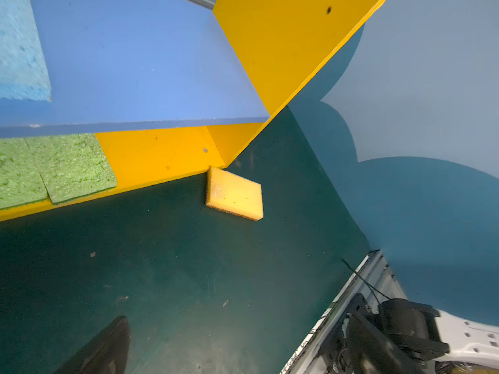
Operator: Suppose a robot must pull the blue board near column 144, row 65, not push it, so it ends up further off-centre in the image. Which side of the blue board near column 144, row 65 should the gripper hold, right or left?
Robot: left
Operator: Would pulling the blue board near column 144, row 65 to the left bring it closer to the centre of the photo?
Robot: no
